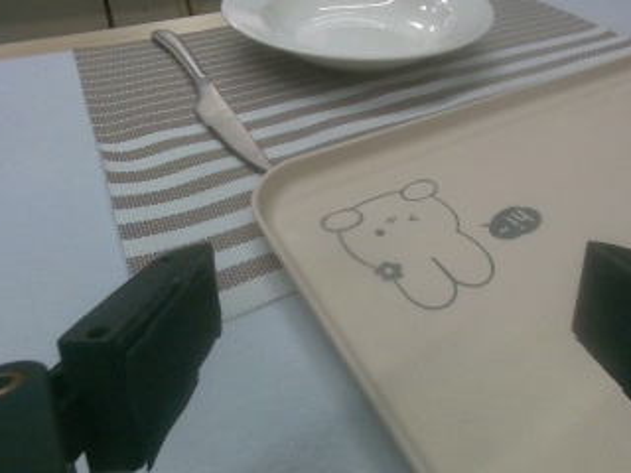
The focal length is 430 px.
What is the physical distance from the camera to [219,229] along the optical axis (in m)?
0.211

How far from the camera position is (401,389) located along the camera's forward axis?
15.1 centimetres

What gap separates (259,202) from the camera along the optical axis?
206 millimetres

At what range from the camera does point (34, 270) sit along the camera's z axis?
0.197 meters

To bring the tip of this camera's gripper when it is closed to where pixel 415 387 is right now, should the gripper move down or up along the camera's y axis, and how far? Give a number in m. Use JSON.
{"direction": "down", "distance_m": 0.047}

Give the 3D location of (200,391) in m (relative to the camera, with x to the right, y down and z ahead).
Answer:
(-0.040, 0.055, 0.156)

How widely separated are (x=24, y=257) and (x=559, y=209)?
0.257 metres

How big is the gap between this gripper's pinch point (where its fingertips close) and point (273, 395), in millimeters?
73

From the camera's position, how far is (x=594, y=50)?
349 millimetres

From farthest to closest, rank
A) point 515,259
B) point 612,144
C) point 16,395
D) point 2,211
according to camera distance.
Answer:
point 612,144
point 2,211
point 515,259
point 16,395

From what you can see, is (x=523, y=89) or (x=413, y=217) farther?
(x=523, y=89)

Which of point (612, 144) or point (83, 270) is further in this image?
point (612, 144)

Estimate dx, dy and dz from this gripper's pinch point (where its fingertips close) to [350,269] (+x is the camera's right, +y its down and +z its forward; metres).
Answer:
(-0.005, 0.007, 0.076)

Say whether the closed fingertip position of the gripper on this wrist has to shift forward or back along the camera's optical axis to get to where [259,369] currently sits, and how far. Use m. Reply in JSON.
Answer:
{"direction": "forward", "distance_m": 0.048}

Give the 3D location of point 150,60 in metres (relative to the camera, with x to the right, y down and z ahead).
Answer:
(-0.126, -0.137, 0.343)

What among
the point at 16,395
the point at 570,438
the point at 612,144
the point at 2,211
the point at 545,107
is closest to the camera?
the point at 16,395

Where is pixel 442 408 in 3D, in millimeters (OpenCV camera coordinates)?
(44, 60, 145)

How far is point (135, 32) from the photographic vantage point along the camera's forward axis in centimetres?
43.0

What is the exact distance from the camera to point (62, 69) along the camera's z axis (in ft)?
1.091

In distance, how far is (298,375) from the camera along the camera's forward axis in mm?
158

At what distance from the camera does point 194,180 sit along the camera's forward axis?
237mm

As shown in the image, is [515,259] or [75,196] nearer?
[515,259]

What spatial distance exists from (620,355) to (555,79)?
0.910 feet

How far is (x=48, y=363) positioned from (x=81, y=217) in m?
0.079

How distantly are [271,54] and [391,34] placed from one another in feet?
0.340

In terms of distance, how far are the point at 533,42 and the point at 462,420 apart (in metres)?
0.349

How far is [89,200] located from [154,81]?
0.131 meters
